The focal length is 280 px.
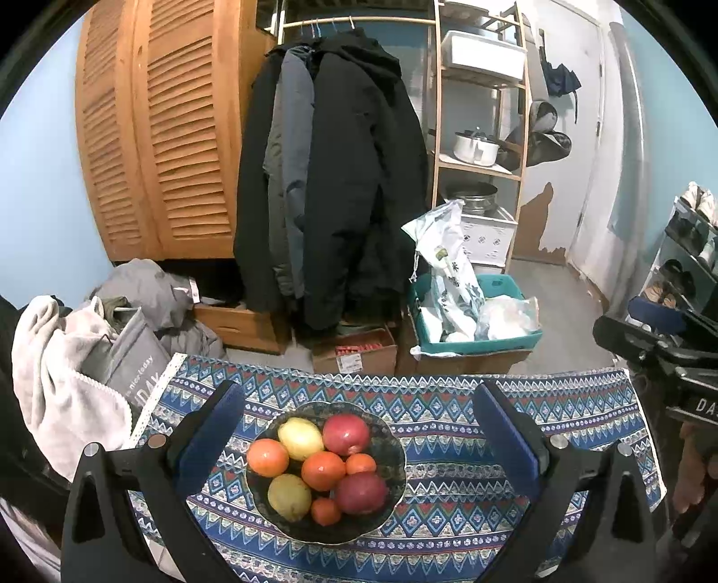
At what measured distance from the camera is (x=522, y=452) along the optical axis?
2.57 inches

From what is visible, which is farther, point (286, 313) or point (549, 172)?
point (549, 172)

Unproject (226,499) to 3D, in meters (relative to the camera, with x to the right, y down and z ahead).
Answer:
(-0.214, 0.323, 0.328)

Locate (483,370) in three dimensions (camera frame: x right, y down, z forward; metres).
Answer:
(0.352, 0.188, 0.692)

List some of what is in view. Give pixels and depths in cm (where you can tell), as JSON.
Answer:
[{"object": "blue patterned tablecloth", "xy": [561, 417], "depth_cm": 42.4}, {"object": "teal bin", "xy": [476, 345], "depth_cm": 62.2}, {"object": "wooden wardrobe", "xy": [157, 134], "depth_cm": 51.5}, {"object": "dark bowl", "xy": [391, 430]}, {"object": "cardboard box", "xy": [355, 354], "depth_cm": 84.8}]

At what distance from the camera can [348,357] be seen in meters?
0.85

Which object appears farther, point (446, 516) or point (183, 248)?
point (183, 248)

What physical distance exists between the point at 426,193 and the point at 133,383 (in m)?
0.94

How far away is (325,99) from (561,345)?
1357 millimetres

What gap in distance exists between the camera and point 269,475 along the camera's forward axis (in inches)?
13.21

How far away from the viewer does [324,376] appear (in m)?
0.52

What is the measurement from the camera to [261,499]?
1.005 feet

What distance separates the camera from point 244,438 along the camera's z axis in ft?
1.40

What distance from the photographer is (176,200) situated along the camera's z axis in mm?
652

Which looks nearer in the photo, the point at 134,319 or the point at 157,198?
the point at 134,319

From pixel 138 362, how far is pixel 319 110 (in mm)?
681

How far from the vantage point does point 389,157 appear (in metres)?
0.56

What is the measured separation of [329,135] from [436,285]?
427 millimetres
